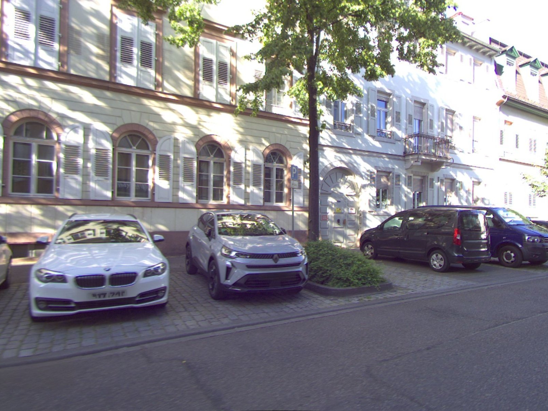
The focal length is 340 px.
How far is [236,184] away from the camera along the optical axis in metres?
12.6

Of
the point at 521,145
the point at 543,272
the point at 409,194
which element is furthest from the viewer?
the point at 521,145

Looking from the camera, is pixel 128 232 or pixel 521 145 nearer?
pixel 128 232

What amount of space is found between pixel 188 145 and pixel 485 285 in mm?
9589

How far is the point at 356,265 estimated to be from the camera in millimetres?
7166

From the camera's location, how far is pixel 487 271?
29.8ft

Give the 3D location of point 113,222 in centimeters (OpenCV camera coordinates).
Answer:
(-376, 39, 800)

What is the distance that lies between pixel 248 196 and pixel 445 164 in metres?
12.4

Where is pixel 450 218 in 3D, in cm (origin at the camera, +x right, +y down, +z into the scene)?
(490, 35, 928)

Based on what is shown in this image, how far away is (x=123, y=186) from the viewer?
11501 mm

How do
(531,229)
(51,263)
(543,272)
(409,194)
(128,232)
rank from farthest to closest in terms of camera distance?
(409,194)
(531,229)
(543,272)
(128,232)
(51,263)

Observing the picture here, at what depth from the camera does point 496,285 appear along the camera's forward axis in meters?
7.37

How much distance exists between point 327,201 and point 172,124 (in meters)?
7.34

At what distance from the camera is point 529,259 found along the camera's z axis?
11399 mm

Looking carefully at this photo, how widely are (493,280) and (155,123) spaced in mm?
10728

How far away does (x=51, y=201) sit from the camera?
9.87 meters

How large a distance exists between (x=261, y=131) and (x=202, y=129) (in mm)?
2384

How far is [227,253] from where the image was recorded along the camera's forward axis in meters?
5.84

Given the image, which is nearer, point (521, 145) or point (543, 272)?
point (543, 272)

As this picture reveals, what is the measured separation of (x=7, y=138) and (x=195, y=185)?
539cm

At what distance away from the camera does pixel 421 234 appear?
10.0 m

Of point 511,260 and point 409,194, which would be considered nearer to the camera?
point 511,260

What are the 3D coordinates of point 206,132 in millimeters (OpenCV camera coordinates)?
(-2416, -2529, 12185)
